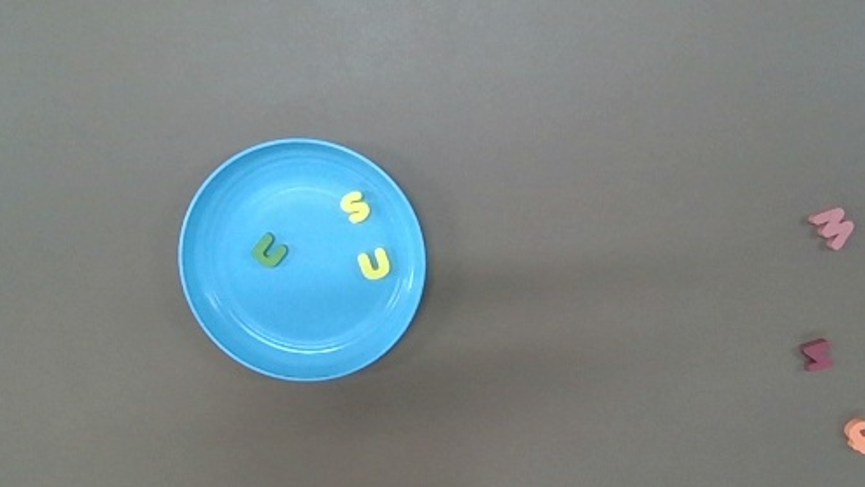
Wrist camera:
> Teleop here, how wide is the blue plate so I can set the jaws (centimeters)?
19.6 cm
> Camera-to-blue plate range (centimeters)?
55.9 cm
